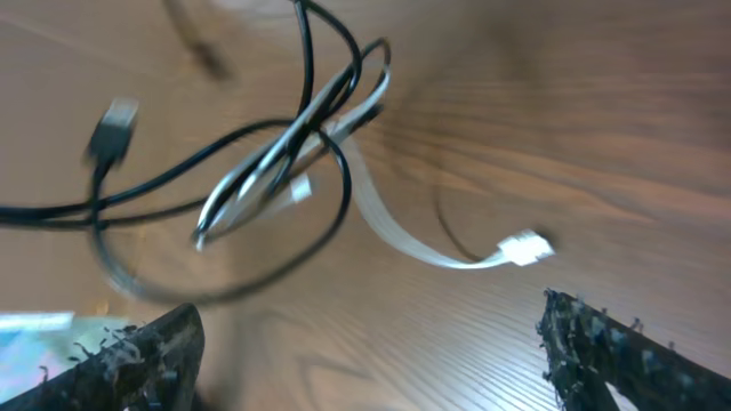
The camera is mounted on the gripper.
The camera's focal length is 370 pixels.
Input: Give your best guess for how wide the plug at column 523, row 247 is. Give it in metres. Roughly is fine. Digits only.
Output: 0.03
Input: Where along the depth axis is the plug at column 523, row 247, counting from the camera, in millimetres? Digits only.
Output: 257
